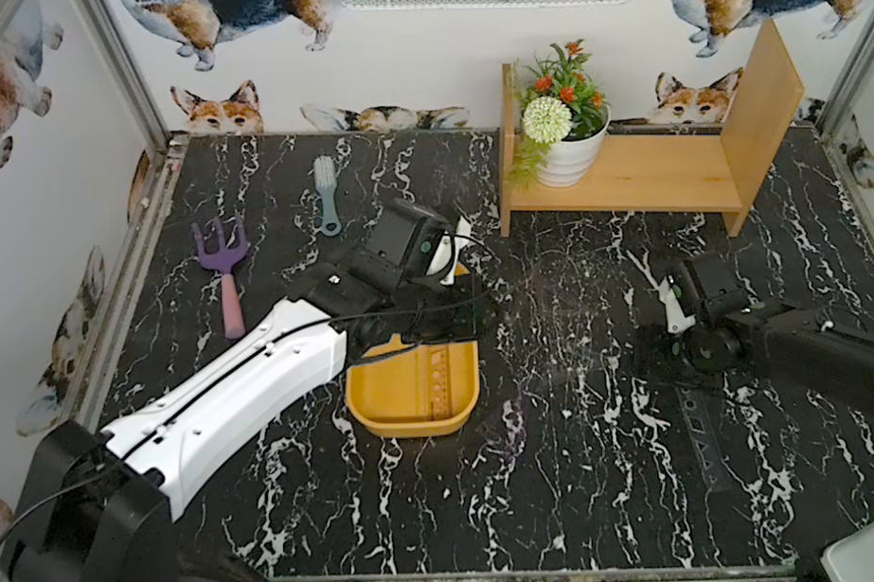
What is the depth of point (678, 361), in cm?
82.6
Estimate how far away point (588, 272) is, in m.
1.06
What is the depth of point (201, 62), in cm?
115.8
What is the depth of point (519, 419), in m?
0.91
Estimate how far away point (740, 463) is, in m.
0.87
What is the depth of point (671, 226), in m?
1.11
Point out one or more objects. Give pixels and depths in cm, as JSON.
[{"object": "wooden shelf", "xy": [634, 172], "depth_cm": 107.9}, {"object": "white potted plant", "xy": [570, 159], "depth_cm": 98.8}, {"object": "purple pink garden fork", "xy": [224, 254], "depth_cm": 108.1}, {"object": "teal cleaning brush", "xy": [325, 169], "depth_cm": 117.9}]
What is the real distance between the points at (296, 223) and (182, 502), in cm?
68.2
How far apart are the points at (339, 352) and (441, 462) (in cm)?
38.1
